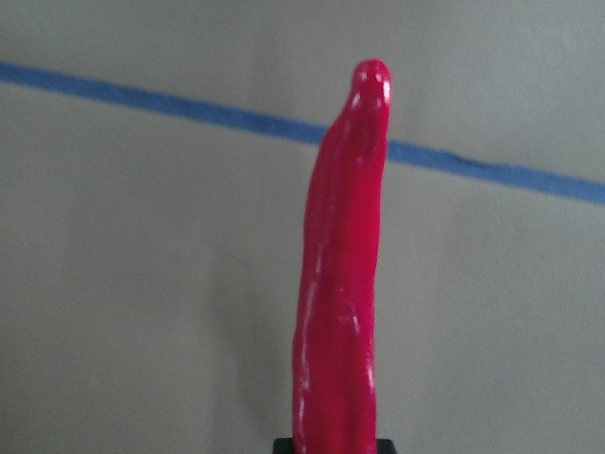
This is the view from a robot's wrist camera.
- dist the surface at (547,61) to the surface at (79,161): 240mm
- the surface at (171,200) range from camera: 221mm
- depth to the surface at (100,248): 222mm
- the surface at (588,235) distance to camera: 213mm
- the surface at (505,378) depth estimate: 213mm
